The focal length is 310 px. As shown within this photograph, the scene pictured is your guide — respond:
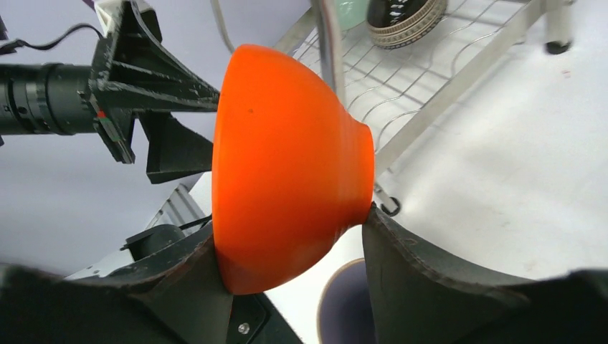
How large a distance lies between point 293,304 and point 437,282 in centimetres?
35.1

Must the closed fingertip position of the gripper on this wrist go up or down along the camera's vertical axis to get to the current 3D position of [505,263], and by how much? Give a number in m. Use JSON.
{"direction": "down", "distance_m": 0.064}

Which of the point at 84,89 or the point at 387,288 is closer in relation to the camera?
the point at 387,288

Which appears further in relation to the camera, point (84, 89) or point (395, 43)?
point (395, 43)

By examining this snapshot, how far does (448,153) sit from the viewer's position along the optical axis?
36.6 centimetres

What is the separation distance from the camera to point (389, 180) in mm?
393

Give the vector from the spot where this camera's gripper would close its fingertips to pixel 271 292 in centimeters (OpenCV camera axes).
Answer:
(-4.4, 13.9, 26.3)

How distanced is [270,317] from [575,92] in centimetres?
42.8

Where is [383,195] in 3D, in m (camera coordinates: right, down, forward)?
(0.085, 0.022, 0.335)

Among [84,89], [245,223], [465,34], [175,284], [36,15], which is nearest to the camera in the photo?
[175,284]

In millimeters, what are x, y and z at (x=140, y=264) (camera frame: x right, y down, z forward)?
(-44, 24, 82)

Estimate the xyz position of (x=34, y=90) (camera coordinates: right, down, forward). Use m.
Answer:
(-0.199, -0.062, 0.225)

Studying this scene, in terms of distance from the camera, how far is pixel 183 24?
1.906ft

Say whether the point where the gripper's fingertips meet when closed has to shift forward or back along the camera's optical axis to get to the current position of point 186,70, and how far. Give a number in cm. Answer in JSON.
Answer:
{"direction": "forward", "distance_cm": 8.6}

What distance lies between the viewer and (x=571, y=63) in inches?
13.17

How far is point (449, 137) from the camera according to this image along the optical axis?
1.231ft

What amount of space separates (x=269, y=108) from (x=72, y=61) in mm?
573

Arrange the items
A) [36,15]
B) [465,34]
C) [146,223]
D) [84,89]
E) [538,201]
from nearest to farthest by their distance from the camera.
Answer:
[84,89] → [538,201] → [465,34] → [36,15] → [146,223]

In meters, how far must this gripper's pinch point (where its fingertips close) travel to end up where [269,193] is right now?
0.054

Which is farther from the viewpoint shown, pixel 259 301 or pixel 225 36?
pixel 225 36

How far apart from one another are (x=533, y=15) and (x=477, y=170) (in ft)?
0.563

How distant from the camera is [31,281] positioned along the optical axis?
3.9cm

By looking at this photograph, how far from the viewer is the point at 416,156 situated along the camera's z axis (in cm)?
38.8

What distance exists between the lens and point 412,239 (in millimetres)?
100

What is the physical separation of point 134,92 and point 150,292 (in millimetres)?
180

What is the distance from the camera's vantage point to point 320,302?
0.774 ft

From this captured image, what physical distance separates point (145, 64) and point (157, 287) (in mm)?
220
